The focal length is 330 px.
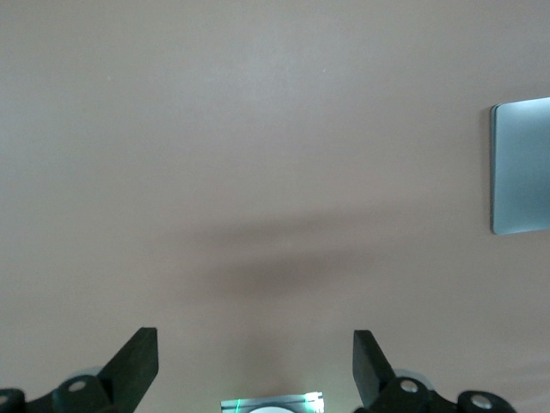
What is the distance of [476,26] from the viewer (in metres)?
0.488

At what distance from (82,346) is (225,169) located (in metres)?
0.425

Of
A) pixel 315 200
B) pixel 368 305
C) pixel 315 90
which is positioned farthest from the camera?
pixel 368 305

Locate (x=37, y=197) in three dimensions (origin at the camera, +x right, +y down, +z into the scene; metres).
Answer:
(-0.399, -0.021, 0.548)

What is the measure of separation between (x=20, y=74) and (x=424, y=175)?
2.135 feet

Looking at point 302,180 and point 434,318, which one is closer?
point 302,180

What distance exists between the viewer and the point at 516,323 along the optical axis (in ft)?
1.924

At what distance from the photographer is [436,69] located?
1.642ft

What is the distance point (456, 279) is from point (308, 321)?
26.6 centimetres

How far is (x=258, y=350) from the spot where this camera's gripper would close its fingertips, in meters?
0.480

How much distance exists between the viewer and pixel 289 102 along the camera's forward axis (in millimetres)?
512

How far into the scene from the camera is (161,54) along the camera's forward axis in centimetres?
49.9

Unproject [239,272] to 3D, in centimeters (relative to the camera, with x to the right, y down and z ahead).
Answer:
(-6.6, 10.6, 57.2)

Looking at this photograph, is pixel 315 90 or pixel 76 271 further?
pixel 76 271

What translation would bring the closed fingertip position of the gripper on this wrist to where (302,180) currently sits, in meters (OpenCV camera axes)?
(0.050, -0.111, 0.373)

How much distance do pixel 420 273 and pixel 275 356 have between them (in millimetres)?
298

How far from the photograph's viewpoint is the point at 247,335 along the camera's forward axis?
597 millimetres

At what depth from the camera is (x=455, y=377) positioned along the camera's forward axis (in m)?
0.611

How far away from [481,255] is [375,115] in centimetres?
30.0

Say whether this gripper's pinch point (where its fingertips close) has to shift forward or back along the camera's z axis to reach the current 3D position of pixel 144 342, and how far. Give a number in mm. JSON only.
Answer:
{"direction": "back", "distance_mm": 29}

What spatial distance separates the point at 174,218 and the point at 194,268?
0.303 feet

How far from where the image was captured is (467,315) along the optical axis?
1.916 ft

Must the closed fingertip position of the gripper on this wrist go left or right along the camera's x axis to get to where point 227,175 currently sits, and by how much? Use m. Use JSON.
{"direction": "left", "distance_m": 0.071}

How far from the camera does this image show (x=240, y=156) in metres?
0.530

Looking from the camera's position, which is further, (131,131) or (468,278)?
(468,278)

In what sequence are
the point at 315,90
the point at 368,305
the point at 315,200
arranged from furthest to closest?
1. the point at 368,305
2. the point at 315,200
3. the point at 315,90

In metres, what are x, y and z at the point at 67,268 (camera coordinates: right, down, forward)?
(-0.365, 0.102, 0.574)
